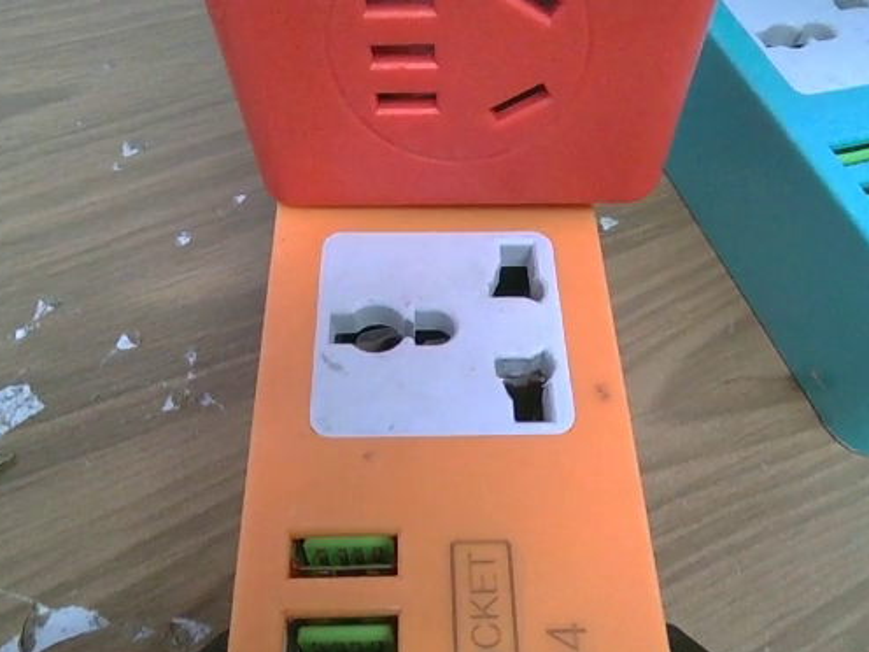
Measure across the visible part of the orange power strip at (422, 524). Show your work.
Physical size ≈ 4.7 cm
Opposite edges: (244, 524), (647, 524)
Size in the image = 647 - 244 = 403 px
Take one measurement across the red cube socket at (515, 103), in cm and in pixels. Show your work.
Physical size ≈ 5.5 cm
Opposite edges: (239, 103), (682, 103)
Size in the image = 682 - 239 = 443 px
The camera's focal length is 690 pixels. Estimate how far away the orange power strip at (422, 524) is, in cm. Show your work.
Distance from the camera = focal length · physical size / size in the image = 690 · 4.7 / 403 = 8.0 cm
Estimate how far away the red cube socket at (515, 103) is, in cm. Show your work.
Distance from the camera = focal length · physical size / size in the image = 690 · 5.5 / 443 = 8.6 cm
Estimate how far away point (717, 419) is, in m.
0.13
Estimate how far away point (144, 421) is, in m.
0.12
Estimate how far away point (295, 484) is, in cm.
8.2
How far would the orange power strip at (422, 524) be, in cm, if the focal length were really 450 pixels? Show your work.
Distance from the camera = focal length · physical size / size in the image = 450 · 4.7 / 403 = 5.2 cm
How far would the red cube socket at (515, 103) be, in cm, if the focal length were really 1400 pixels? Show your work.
Distance from the camera = focal length · physical size / size in the image = 1400 · 5.5 / 443 = 17.4 cm
